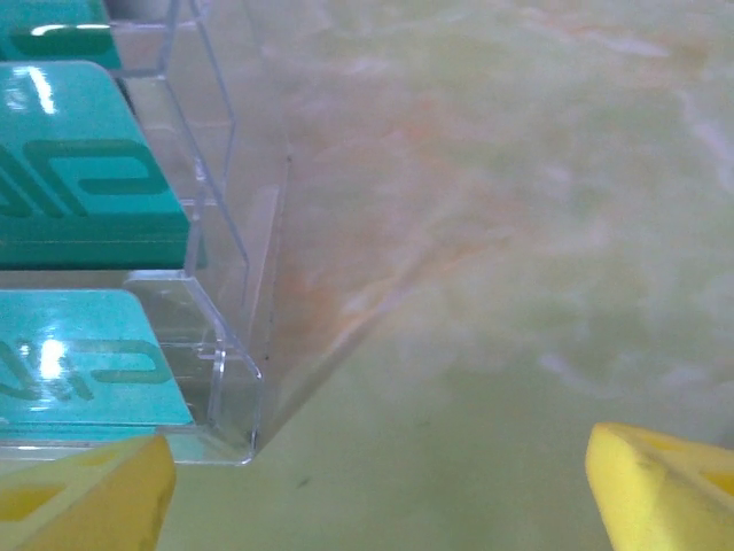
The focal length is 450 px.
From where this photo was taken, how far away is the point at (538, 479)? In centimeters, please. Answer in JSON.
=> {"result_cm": 11.1}
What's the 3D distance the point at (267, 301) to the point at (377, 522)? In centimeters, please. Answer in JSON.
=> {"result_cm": 6.6}
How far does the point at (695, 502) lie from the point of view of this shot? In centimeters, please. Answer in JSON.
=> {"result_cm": 6.3}
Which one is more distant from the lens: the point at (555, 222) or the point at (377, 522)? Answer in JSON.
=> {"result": "point at (555, 222)"}
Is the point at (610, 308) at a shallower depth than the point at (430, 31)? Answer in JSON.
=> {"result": true}
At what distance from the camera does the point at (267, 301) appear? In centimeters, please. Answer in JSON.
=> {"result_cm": 13.2}
